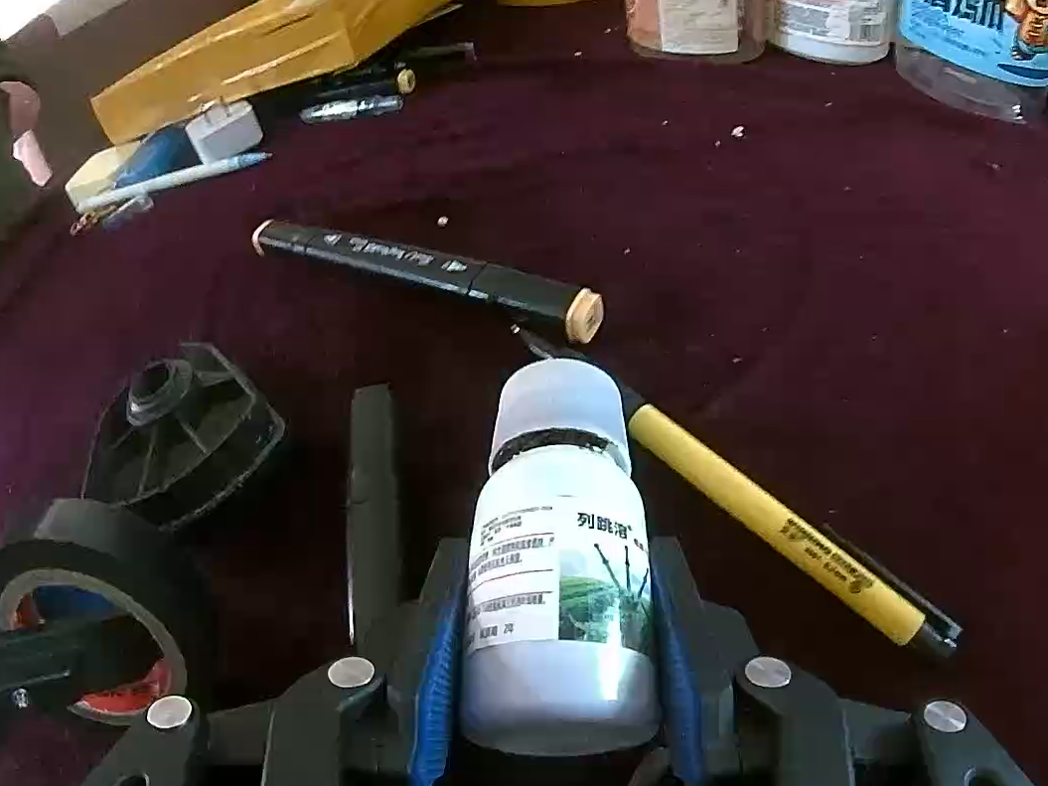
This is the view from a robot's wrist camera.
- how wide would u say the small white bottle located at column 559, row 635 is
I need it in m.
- About 0.031 metres across.
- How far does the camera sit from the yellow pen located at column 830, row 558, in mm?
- Its depth is about 117 millimetres.
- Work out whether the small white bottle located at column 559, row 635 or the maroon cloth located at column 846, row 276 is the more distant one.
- The maroon cloth lies farther out.
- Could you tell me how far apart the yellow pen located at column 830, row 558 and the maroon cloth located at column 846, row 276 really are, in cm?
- Around 10.0 centimetres.
